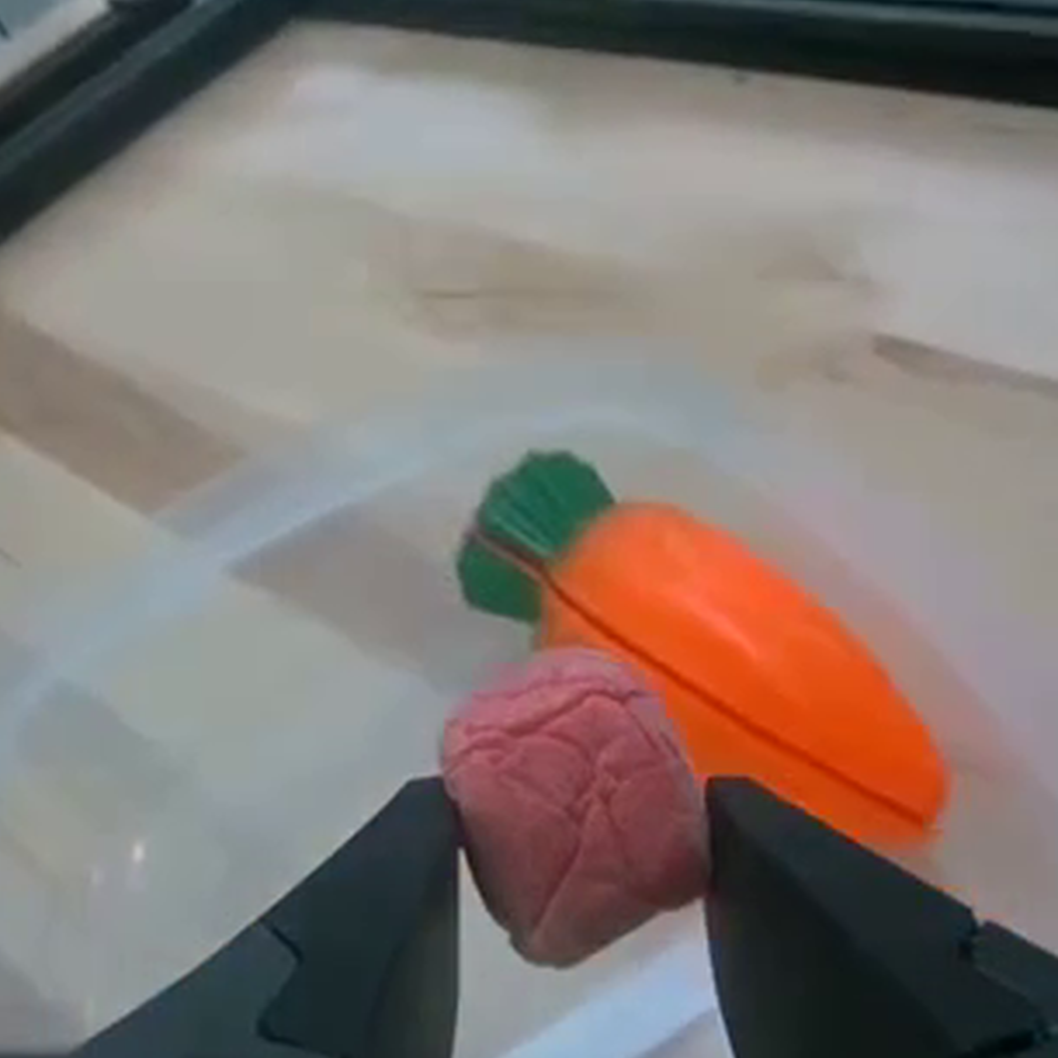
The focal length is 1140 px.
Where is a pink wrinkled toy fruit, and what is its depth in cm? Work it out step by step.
Location: (567, 775)
Edges: (506, 670), (634, 924)
Span in pixels = sqrt((634 - 506)**2 + (924 - 670)**2) = 284 px
True span ~ 2.6 cm
Depth = focal length * true span / span in pixels = 1140 * 2.6 / 284 = 10.4 cm
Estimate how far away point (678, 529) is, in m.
0.19
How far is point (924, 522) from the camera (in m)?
0.23
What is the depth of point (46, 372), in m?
0.36
